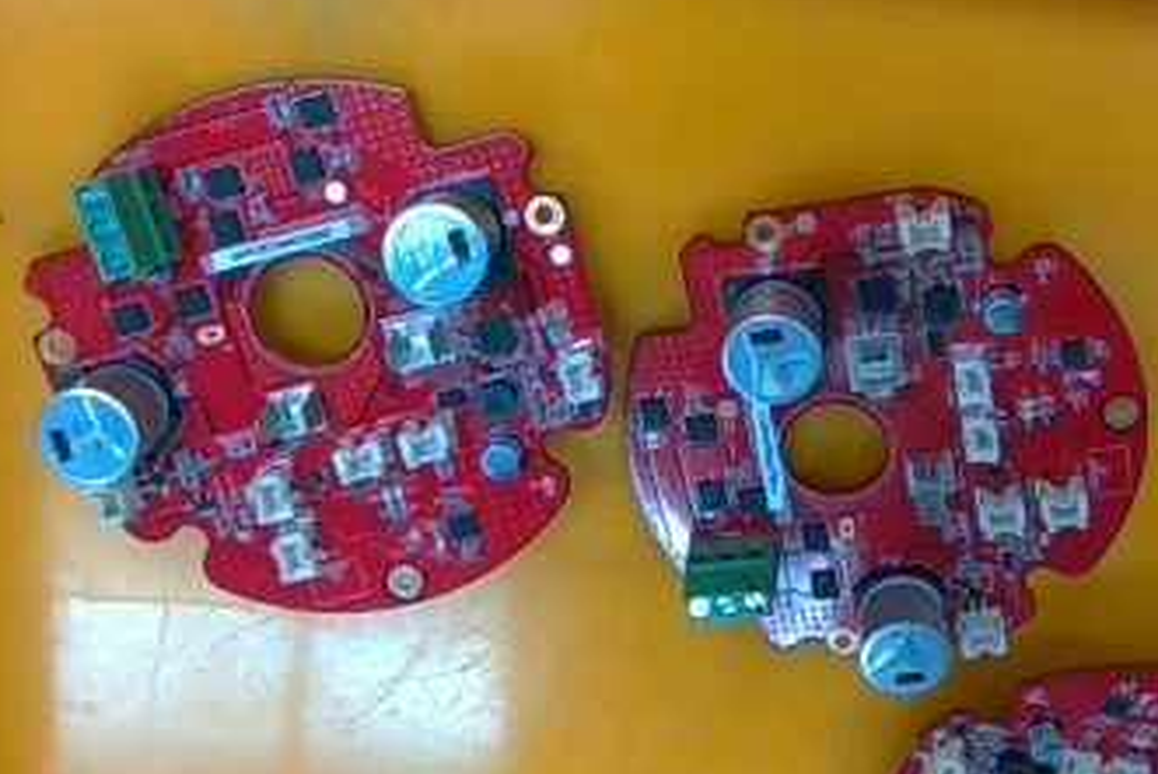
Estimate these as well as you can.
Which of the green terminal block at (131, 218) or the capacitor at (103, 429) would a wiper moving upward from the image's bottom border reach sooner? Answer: The capacitor.
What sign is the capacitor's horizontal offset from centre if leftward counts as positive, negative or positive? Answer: Positive.
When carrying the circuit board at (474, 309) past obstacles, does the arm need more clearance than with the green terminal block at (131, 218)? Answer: Yes.
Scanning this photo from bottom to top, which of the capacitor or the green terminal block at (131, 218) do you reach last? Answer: The green terminal block.
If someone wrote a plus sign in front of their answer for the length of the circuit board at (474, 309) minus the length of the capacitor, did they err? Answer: No.
